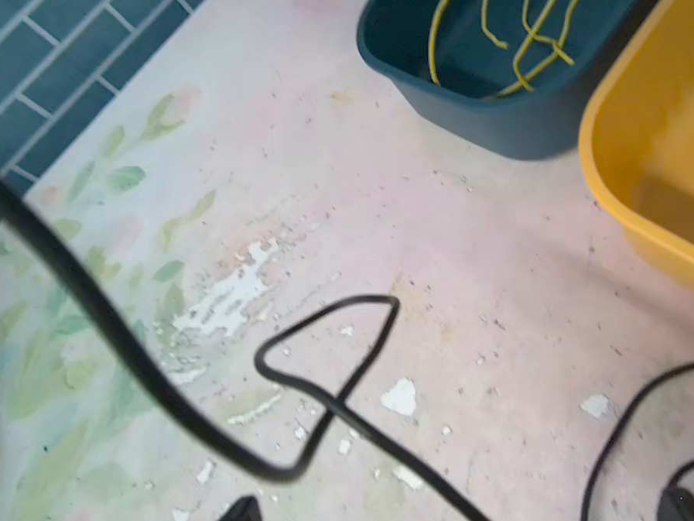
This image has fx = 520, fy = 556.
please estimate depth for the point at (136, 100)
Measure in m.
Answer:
0.582 m
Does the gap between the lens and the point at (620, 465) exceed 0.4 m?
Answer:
no
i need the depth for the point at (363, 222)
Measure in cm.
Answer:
34.6 cm
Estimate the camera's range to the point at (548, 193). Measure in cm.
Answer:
27.9 cm
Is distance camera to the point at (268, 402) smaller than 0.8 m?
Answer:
yes
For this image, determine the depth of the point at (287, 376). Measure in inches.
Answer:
12.9 in
